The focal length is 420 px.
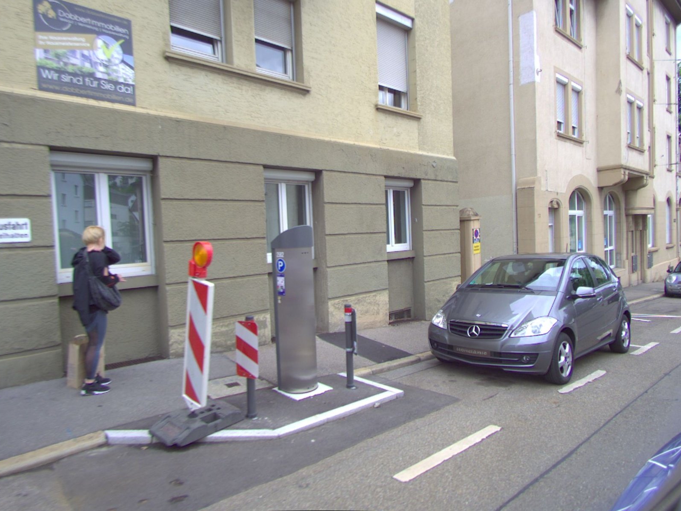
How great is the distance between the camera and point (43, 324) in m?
4.39

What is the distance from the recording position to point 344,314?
737cm

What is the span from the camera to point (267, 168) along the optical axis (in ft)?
21.5

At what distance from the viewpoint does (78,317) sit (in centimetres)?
411

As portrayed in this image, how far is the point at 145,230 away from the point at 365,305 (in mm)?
3980

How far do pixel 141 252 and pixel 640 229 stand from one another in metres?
22.2

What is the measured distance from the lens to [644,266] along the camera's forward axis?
801 inches

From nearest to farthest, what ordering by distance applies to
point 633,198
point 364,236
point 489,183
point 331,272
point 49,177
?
point 49,177 → point 331,272 → point 364,236 → point 489,183 → point 633,198

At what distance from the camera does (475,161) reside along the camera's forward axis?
14432 mm

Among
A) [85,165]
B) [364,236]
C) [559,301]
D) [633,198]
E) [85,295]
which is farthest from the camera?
[633,198]

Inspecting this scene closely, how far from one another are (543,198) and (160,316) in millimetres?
11732

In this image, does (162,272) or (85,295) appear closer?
(85,295)

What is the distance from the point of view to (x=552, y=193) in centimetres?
1359

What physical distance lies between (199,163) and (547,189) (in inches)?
444

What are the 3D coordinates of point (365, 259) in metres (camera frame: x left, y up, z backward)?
(-0.46, -0.06, -7.78)

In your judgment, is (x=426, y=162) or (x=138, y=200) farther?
(x=426, y=162)

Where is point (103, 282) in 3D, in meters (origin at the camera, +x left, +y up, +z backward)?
(2.34, -0.25, -4.08)

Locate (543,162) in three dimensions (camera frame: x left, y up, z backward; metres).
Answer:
(-6.15, 2.74, -13.09)

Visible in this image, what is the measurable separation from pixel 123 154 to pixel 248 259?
209cm

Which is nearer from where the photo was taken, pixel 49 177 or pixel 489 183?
pixel 49 177

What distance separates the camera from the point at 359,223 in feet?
25.1

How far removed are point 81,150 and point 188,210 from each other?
53.9 inches

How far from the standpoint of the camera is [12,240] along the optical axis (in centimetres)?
420
